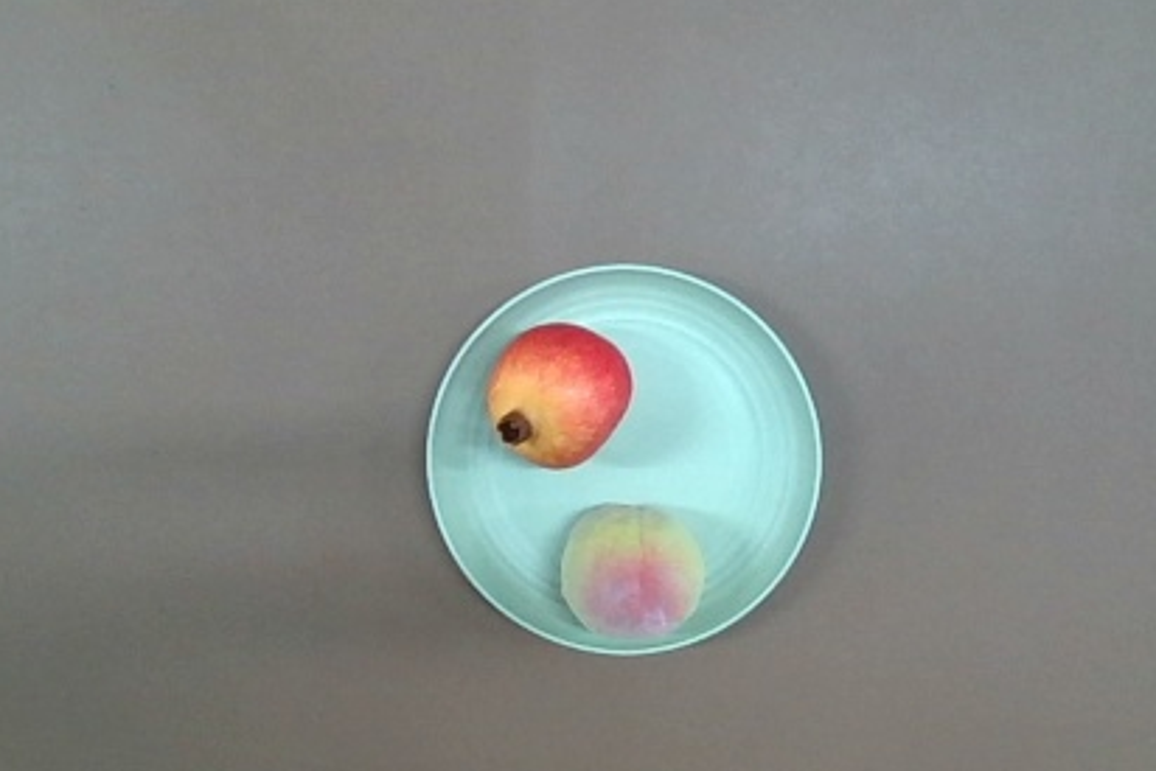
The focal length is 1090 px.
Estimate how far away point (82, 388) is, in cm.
64.6
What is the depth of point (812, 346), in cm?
62.7
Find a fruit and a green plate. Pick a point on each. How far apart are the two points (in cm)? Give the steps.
Fruit: pixel (562, 382), depth ≈ 55.1 cm
Green plate: pixel (716, 438), depth ≈ 63.2 cm
Offset in the image plane ≈ 8.8 cm
Depth offset = 63.2 - 55.1 = 8.1 cm
Straight-line distance = sqrt(offset in the image plane^2 + depth offset^2) = sqrt(8.8^2 + 8.1^2) = 12.0 cm
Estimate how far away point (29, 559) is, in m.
0.662
